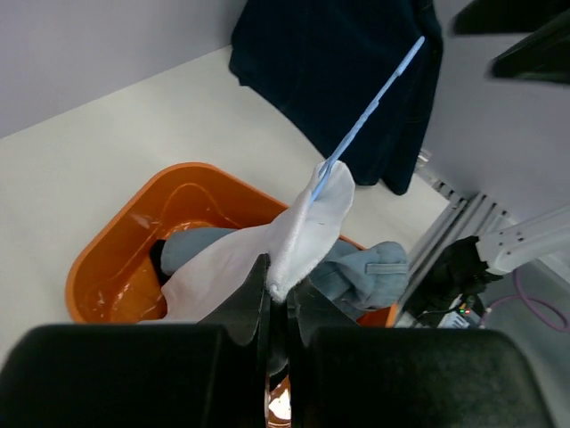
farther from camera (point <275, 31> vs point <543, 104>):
point <275, 31>
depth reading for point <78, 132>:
70 cm
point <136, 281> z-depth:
55 cm
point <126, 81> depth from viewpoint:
78 cm
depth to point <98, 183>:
65 cm
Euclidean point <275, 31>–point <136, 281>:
59 cm
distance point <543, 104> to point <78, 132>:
91 cm
